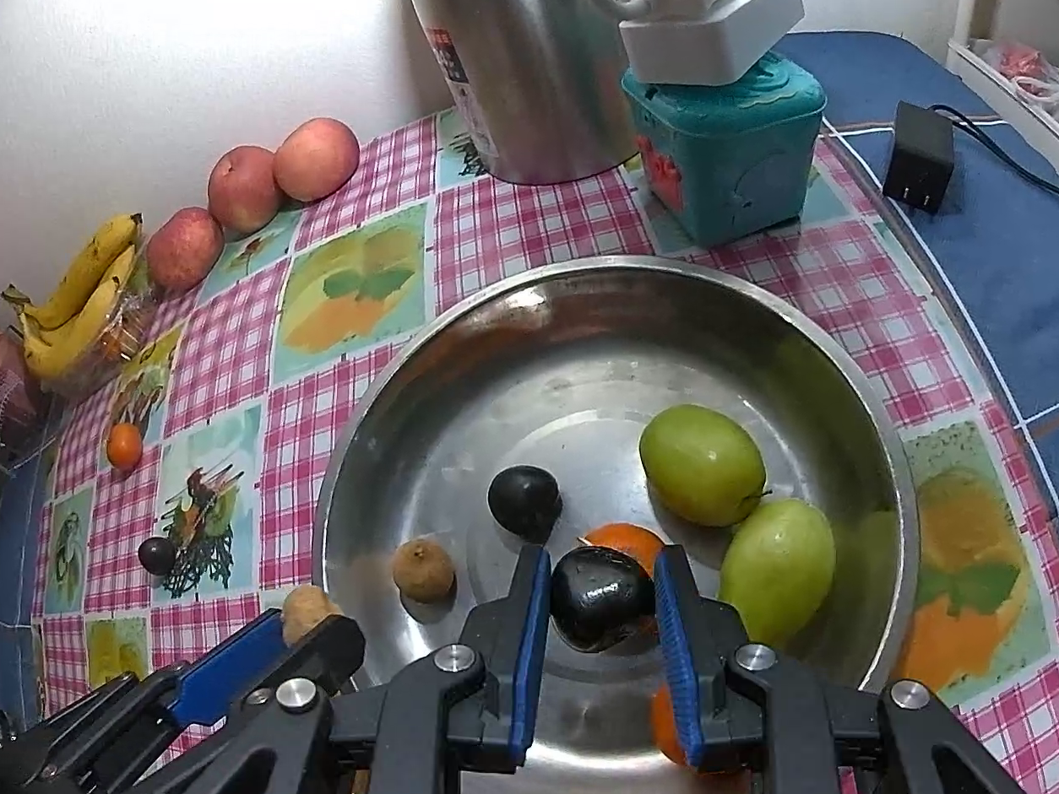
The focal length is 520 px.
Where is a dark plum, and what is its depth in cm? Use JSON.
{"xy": [601, 597], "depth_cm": 11.5}
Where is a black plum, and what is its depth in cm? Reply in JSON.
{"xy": [524, 500], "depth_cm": 19.5}
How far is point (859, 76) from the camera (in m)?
0.312
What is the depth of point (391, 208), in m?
0.326
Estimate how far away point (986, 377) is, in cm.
19.8
